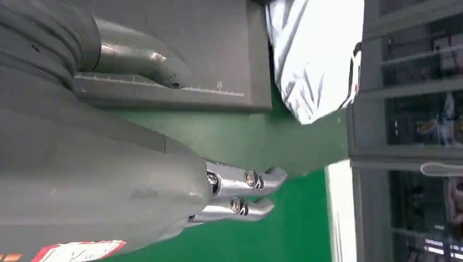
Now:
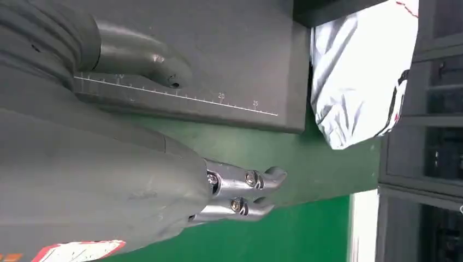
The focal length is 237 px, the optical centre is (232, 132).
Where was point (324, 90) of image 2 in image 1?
[285, 67]
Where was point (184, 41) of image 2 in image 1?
[133, 24]
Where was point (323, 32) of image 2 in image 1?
[277, 9]
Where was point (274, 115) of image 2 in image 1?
[241, 96]
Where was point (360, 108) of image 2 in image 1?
[321, 81]
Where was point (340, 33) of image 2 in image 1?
[293, 9]
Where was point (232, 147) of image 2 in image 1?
[202, 133]
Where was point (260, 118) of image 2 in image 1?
[226, 100]
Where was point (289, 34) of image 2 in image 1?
[244, 13]
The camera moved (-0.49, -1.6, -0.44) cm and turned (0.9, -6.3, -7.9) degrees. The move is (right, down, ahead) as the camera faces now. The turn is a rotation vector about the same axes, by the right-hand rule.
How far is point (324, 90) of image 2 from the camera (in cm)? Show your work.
Same point in image 1: (285, 67)
Lens distortion: small
Corrected for the turn = (285, 67) rotated by (-0.9, 6.3, 7.9) degrees = (321, 79)
Shift in y = 79 − 90 = -11 px
Pixels from centre = 79 − 132 = -53 px
Depth = (focal length × move down − pixels from centre × move ahead) / shift = (237 × (-1.6) − (-53) × (-0.44)) / (-11) = (-379.2 − 23.32) / (-11) = -402.52 / (-11) = 36.6 cm
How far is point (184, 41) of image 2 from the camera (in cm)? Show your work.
Same point in image 1: (133, 24)
Lens distortion: small
Corrected for the turn = (133, 24) rotated by (-0.9, 6.3, 7.9) degrees = (177, 22)
Shift in y = 22 − 41 = -19 px
Pixels from centre = 22 − 132 = -110 px
Depth = (focal length × move down − pixels from centre × move ahead) / shift = (237 × (-1.6) − (-110) × (-0.44)) / (-19) = (-379.2 − 48.4) / (-19) = -427.6 / (-19) = 22.5 cm
